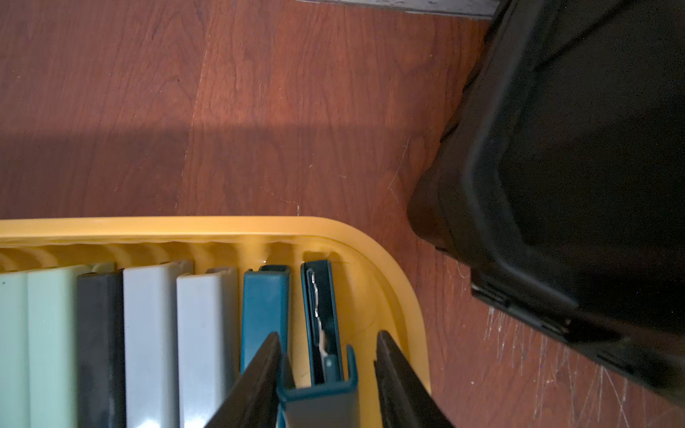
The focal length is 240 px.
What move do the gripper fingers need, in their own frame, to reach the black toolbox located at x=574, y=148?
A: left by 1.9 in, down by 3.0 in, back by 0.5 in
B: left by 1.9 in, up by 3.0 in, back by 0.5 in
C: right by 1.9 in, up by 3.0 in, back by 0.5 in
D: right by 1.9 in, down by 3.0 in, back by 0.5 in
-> C
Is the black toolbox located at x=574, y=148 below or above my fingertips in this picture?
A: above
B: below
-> A
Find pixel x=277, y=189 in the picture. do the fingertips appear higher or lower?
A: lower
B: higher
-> A
